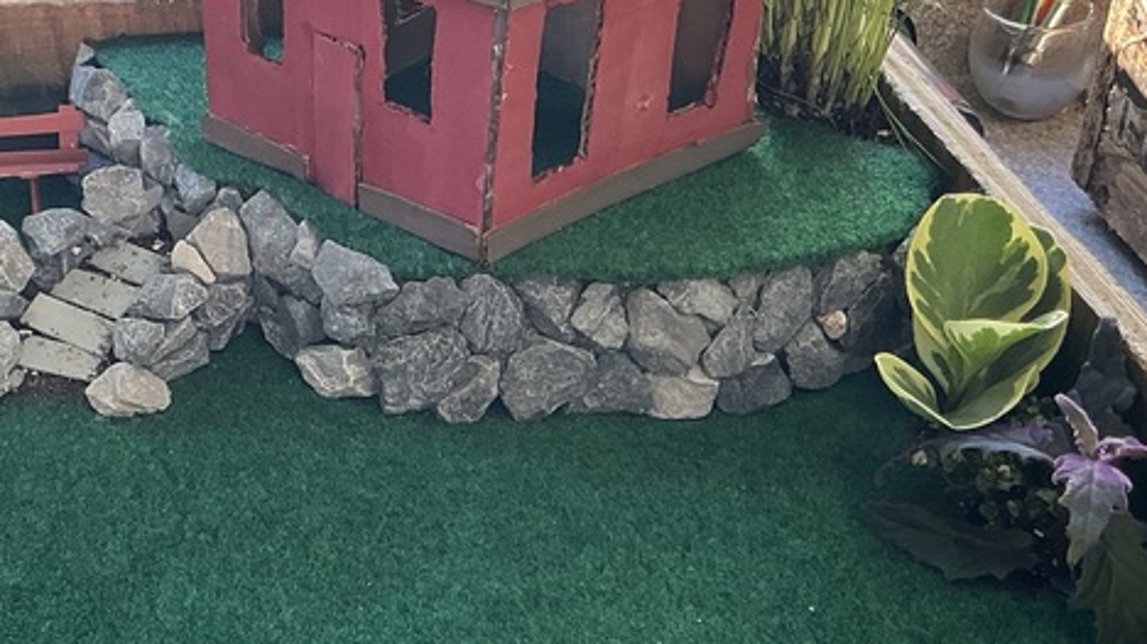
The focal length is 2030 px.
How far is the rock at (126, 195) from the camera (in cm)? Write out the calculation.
Edges: (81, 199), (162, 198)
True size ≈ 5.1 cm
Apparent size = sqrt((162 - 81)^2 + (199 - 198)^2) = 81 px
Depth = focal length * true size / apparent size = 2030 * 5.1 / 81 = 127.8 cm
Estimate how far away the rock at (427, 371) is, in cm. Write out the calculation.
Edges: (373, 358), (470, 358)
True size ≈ 5.1 cm
Apparent size = 470 - 373 = 97 px
Depth = focal length * true size / apparent size = 2030 * 5.1 / 97 = 106.7 cm
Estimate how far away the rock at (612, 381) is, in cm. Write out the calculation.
Edges: (576, 403), (652, 403)
True size ≈ 4.0 cm
Apparent size = 652 - 576 = 76 px
Depth = focal length * true size / apparent size = 2030 * 4.0 / 76 = 106.8 cm
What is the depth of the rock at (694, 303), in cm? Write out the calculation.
Edges: (659, 285), (731, 318)
True size ≈ 4.6 cm
Apparent size = sqrt((731 - 659)^2 + (318 - 285)^2) = 79 px
Depth = focal length * true size / apparent size = 2030 * 4.6 / 79 = 118.2 cm
